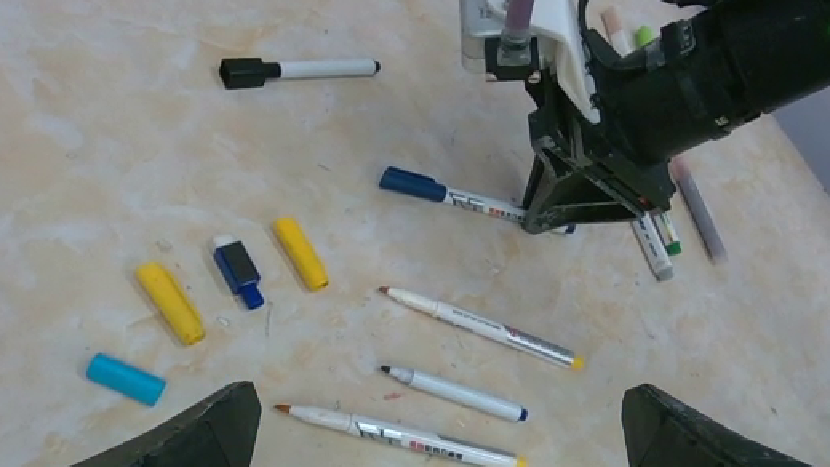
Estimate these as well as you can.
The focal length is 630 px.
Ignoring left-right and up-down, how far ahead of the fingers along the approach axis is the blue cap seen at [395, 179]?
around 224 millimetres
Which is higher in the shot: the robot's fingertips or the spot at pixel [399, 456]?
the robot's fingertips
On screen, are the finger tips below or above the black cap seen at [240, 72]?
below
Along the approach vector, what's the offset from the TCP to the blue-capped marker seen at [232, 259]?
around 135 millimetres
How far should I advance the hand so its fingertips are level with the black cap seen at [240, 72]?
around 250 millimetres
